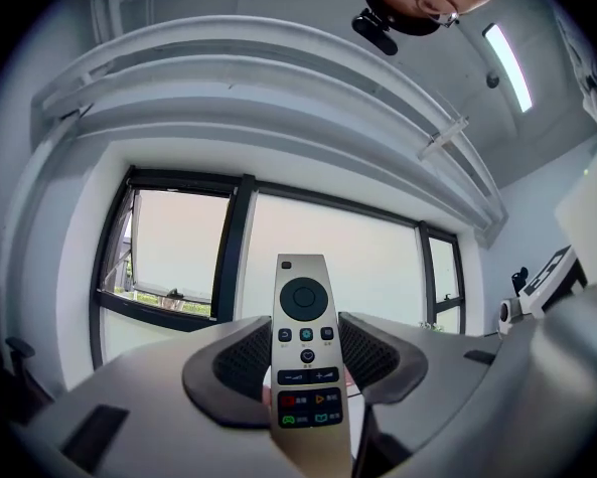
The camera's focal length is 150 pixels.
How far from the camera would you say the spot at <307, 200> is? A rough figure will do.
About 42 inches.
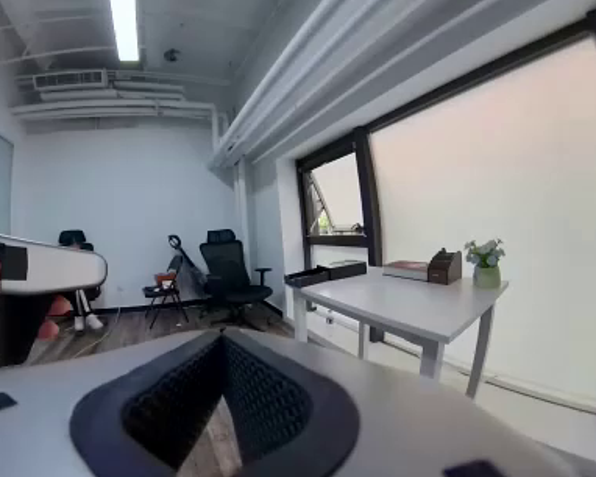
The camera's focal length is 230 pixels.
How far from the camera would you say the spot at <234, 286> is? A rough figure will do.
About 98 inches.
